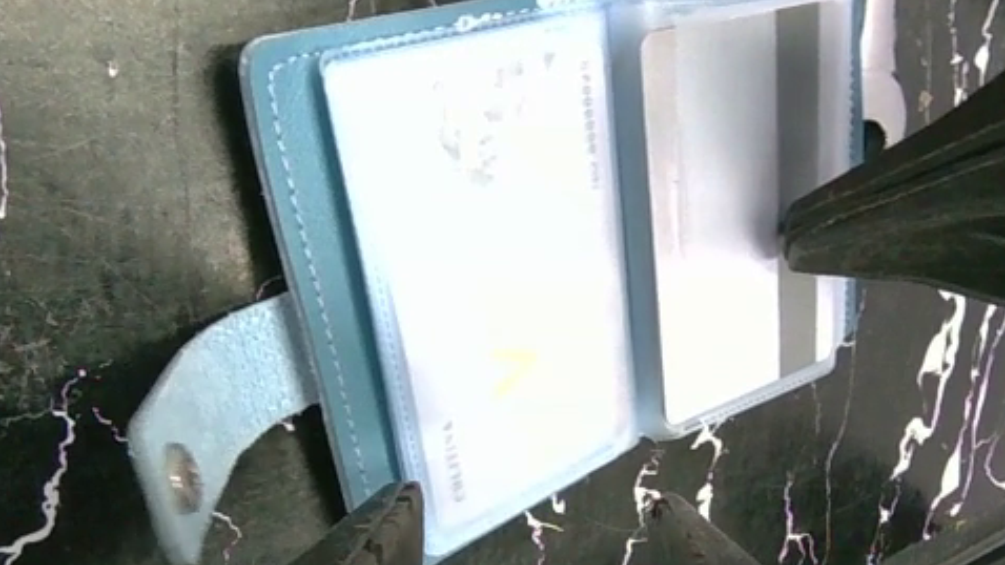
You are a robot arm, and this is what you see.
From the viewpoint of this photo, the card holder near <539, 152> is 17.0 centimetres away.
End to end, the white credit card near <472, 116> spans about 9.3 centimetres.
